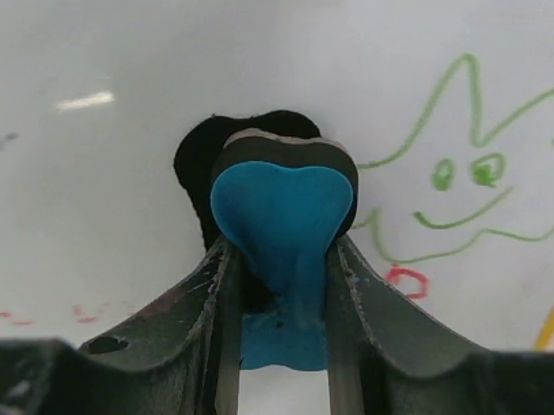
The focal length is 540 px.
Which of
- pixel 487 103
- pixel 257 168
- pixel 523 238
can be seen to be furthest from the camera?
pixel 523 238

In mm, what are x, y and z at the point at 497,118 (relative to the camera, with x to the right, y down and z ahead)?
(61, -25, 143)

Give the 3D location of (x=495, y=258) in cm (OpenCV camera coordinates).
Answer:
(7.0, 1.6, 16.9)

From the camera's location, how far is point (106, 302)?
0.540 feet

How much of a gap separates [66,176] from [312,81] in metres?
0.07

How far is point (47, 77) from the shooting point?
12.3 cm

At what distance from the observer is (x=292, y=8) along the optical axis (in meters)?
0.12

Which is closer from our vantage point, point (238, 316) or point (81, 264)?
point (238, 316)

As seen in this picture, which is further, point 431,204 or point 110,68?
point 431,204

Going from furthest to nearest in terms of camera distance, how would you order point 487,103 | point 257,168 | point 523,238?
point 523,238, point 487,103, point 257,168

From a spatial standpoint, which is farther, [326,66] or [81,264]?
[81,264]

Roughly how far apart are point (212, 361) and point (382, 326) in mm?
28

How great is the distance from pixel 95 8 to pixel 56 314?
3.65 inches

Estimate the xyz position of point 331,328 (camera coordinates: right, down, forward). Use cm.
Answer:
(1.2, 2.6, 11.6)

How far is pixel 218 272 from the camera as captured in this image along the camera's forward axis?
0.11 m

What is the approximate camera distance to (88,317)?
16.7 centimetres

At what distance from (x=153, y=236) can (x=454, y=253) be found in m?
0.09

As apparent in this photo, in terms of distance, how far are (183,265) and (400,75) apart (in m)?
0.08

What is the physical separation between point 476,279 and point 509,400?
151mm

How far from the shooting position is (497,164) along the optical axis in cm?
15.1

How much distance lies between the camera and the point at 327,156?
0.12m

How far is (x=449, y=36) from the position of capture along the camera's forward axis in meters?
0.13

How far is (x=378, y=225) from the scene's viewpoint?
16.1cm
